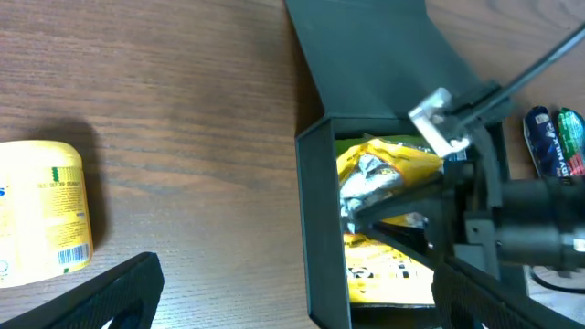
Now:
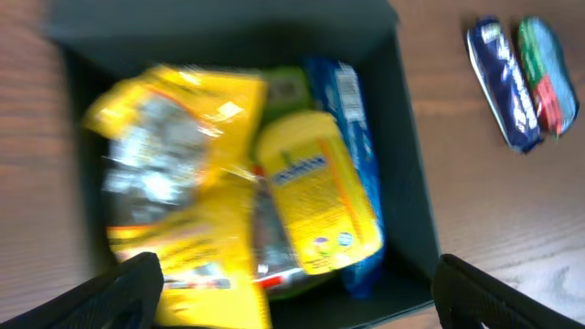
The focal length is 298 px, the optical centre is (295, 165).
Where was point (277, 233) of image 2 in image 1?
hidden
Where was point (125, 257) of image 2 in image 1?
[342, 253]
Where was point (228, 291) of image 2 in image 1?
[407, 280]
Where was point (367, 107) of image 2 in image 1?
hidden
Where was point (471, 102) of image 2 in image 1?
[522, 165]
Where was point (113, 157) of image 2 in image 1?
[336, 189]
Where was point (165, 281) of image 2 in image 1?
[359, 271]
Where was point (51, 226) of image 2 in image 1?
[258, 228]
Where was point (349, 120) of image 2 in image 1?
hidden
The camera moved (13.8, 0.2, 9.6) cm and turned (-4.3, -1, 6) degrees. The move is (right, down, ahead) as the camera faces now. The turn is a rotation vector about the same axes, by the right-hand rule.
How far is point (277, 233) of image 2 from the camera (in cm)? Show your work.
In image 1: hidden, so can't triangulate
Estimated depth ≈ 19.0 cm
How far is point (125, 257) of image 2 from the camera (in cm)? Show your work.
In image 1: (342, 253)
Lens distortion: small
Corrected for the turn = (342, 253) rotated by (4.3, 1, -6) degrees = (354, 224)
Disparity in x = 354 - 125 = 229 px
Pixels from centre = 354 - 295 = 59 px
Depth = (focal length × move right - pixels from centre × move ahead) / disparity = (298 × 13.8 - 59 × 9.6) / 229 = (4112.4 - 566.4) / 229 = 3546 / 229 = 15.5 cm
